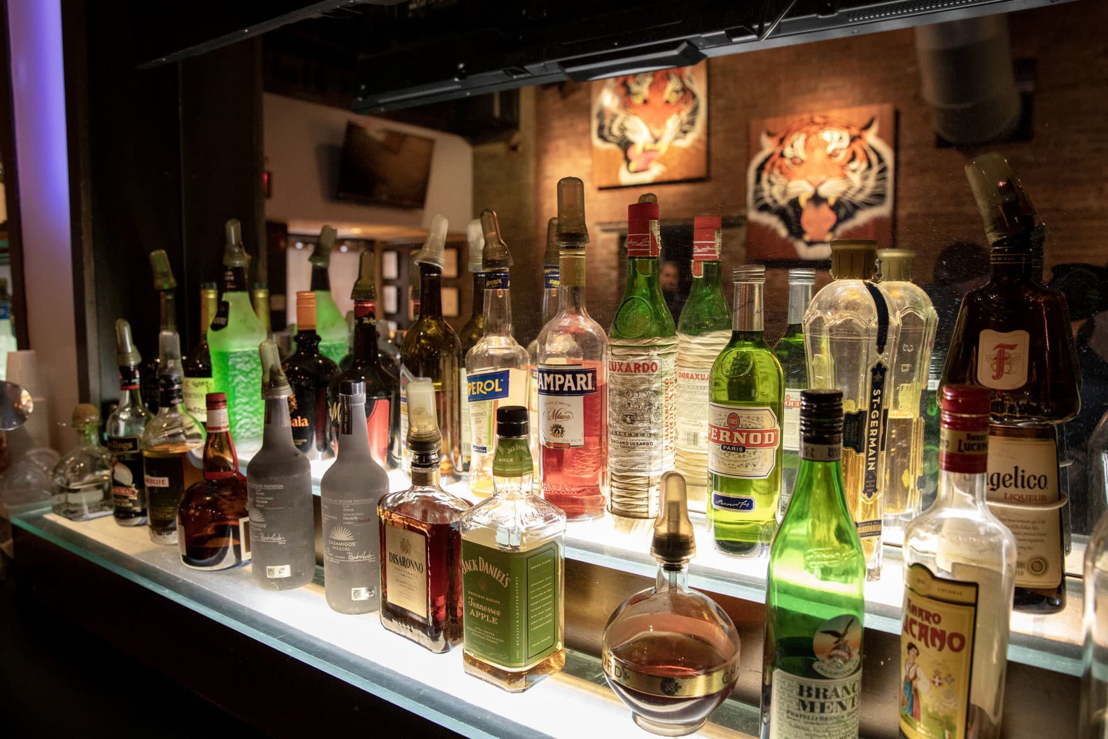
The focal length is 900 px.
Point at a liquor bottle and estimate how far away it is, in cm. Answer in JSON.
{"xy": [1018, 383], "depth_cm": 74.0}
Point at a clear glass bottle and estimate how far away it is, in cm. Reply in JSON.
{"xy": [573, 377], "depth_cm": 94.6}
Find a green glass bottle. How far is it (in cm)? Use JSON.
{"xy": [746, 426], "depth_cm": 83.6}
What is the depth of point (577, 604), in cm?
94.2
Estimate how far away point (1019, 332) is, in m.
0.74
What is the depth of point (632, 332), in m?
0.93
